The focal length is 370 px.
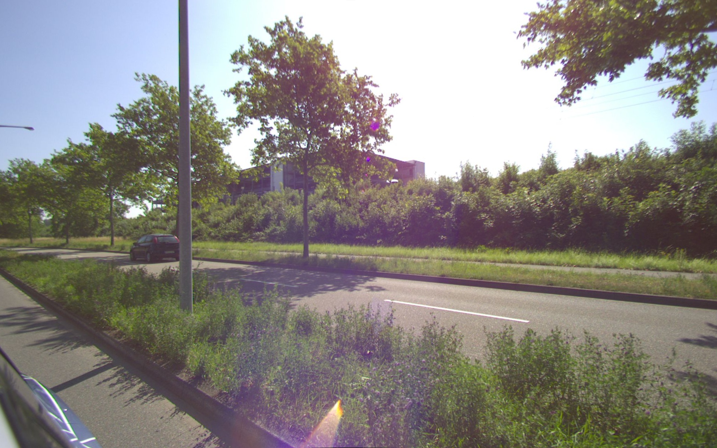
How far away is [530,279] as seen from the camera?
9209 millimetres

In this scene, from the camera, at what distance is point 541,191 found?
2241cm

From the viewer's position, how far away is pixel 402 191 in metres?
35.9

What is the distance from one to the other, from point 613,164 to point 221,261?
72.0ft

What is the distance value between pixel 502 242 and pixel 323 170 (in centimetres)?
1149

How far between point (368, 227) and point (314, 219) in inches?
296

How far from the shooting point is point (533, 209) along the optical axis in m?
21.2

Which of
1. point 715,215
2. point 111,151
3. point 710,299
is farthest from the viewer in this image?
point 111,151

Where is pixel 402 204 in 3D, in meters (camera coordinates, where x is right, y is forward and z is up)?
(4.20, 31.34, 1.47)

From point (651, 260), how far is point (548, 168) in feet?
48.1

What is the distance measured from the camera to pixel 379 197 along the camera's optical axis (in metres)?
33.8

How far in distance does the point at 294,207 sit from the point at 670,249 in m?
34.8

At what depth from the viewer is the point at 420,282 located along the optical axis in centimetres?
1036

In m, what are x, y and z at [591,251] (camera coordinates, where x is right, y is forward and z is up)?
(11.55, 18.04, -1.33)

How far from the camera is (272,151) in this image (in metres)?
19.2

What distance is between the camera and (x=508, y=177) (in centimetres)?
2667

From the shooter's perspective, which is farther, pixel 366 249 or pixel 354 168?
pixel 366 249

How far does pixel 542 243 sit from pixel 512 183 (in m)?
5.81

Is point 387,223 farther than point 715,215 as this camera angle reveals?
Yes

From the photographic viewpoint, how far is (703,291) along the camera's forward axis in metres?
7.02

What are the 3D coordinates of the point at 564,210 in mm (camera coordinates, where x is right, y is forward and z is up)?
(12011, 21178, 661)

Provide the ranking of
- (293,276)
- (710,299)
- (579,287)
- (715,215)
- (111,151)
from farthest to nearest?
(111,151) → (715,215) → (293,276) → (579,287) → (710,299)

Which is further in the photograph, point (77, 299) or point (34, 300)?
point (34, 300)
